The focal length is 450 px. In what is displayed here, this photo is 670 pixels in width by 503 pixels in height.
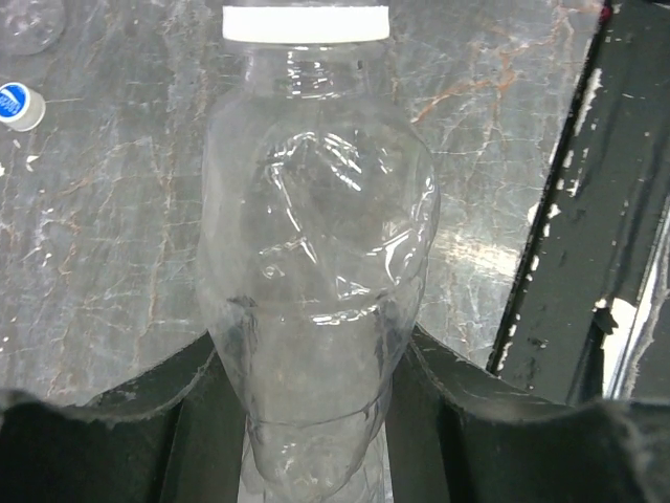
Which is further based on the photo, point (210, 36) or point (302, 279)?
point (210, 36)

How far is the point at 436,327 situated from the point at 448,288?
0.078ft

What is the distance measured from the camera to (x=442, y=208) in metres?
0.276

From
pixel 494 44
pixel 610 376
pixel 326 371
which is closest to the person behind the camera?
pixel 326 371

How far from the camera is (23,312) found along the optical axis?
292mm

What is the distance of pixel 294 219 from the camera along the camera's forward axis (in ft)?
0.253

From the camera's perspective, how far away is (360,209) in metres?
0.080

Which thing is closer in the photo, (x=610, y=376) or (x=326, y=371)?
(x=326, y=371)

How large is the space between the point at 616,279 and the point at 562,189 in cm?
5.9

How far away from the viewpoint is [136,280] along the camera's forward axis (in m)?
0.288

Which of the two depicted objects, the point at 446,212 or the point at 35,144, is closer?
the point at 446,212

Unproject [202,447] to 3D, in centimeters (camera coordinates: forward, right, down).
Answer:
(8.0, -2.4, 3.5)

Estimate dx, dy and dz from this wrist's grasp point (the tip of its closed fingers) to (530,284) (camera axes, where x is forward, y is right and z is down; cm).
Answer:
(11.4, 11.8, 0.0)

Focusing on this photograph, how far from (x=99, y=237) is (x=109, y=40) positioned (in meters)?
0.144

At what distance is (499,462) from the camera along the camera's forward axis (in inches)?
2.09

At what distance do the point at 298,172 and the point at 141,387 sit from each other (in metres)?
0.047

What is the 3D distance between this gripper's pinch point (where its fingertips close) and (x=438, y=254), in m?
0.140

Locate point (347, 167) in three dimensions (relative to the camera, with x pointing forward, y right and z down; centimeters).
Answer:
(7.8, 0.2, -1.5)

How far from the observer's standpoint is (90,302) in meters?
0.288

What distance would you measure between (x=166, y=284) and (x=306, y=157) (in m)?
0.235

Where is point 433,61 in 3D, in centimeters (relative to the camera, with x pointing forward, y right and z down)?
(29.2, 6.3, -12.2)

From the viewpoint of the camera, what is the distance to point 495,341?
260mm

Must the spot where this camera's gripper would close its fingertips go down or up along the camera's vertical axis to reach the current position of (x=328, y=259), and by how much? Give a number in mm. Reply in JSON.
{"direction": "up", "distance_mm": 18}

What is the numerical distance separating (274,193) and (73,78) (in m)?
0.320

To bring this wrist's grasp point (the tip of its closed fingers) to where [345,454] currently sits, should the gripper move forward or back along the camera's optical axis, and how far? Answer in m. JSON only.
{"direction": "back", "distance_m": 0.055}

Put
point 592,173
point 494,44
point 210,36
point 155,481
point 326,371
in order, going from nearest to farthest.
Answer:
point 155,481 < point 326,371 < point 592,173 < point 494,44 < point 210,36

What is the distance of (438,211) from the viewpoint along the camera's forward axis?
275 mm
